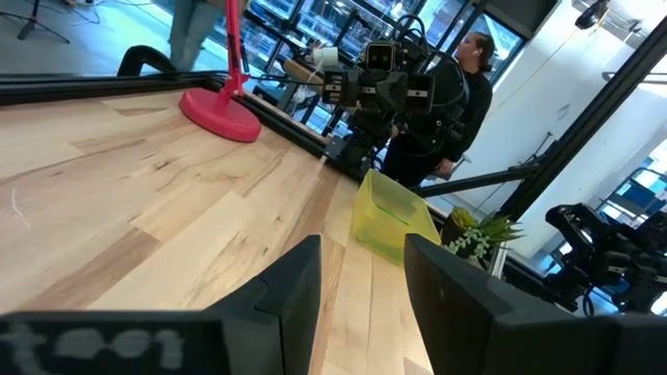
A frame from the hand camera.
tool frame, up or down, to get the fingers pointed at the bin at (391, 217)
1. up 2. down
2
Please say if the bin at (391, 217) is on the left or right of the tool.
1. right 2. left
1
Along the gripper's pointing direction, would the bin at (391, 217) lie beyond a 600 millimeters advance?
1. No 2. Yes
1
